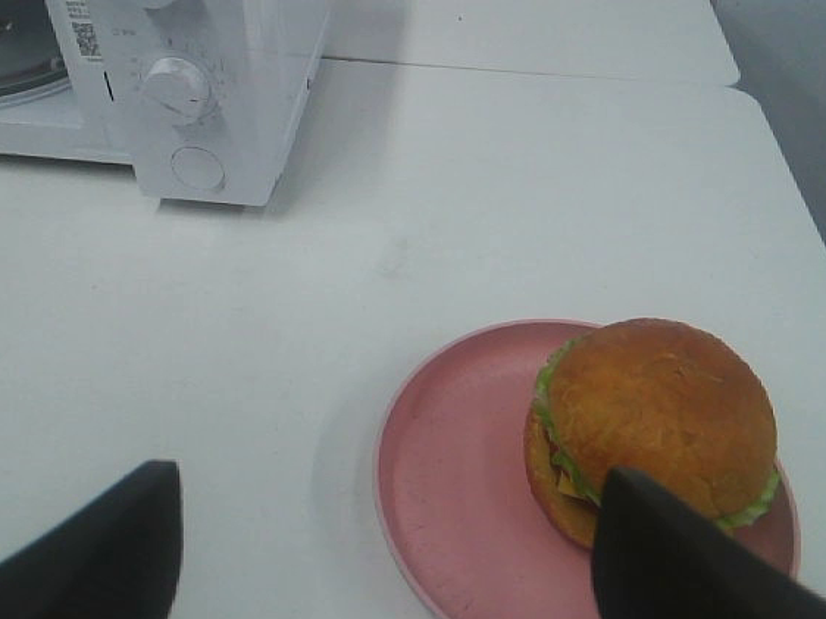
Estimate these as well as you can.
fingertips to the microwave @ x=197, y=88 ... 0.38 metres.
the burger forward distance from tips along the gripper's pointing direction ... 0.17 metres.
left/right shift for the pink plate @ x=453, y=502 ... 0.03 metres to the right.
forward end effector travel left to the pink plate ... 0.23 metres.
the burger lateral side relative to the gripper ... Right.
